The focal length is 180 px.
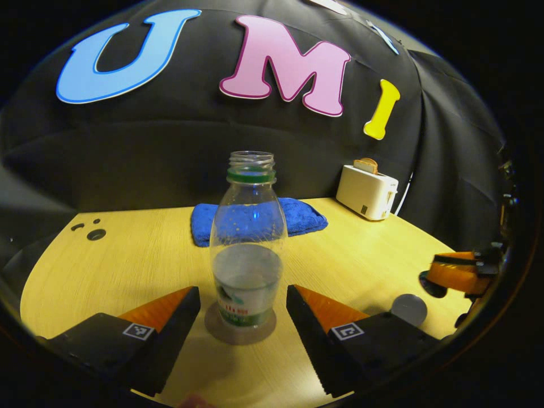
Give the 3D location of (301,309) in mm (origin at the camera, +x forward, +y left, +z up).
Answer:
(114, -25, -88)

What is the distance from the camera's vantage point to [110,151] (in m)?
0.269

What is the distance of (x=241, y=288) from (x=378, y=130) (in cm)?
70.2

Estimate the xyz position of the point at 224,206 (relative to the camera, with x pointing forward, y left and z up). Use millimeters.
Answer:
(112, 30, -2)

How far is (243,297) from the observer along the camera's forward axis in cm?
12.5

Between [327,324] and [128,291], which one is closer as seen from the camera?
[327,324]

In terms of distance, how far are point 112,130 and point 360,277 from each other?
608 mm

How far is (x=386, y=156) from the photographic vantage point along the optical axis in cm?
61.3

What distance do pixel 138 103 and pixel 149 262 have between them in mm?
366

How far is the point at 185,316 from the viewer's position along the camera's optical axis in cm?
9.6

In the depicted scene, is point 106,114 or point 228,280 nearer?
point 228,280

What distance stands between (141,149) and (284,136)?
0.347 m

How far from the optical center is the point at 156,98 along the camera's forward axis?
0.258 meters

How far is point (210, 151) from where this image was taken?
38.3 cm

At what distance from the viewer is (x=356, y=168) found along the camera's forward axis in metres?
0.572

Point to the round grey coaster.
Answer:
(240, 331)

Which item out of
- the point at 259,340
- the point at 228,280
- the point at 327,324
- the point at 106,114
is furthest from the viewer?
the point at 106,114

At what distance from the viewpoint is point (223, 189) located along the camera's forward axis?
1.494ft

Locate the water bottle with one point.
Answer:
(247, 249)
